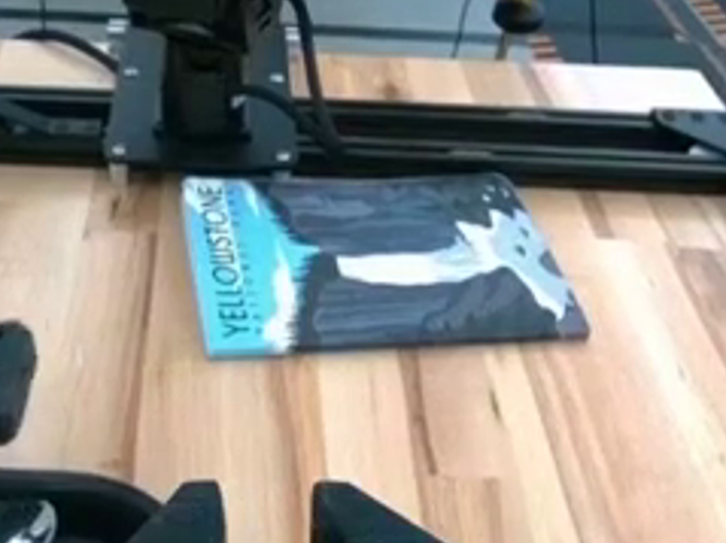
- More than 10 in between the camera and the book seen at [375, 268]? Return a boolean.
- true
- I want to know how far point [363, 447] is from the camera. (Unit: inches)
- 19.5 in
- which is deeper point [253, 22] or point [214, 374]
- point [253, 22]
- Quick one: depth of point [669, 353] in inches?
- 23.3 in
- Need depth of point [672, 34] from the camera. (Unit: inches)
- 127.7 in
- Which of point [417, 101] and point [581, 7] is at the greater distance from the camera?
- point [581, 7]
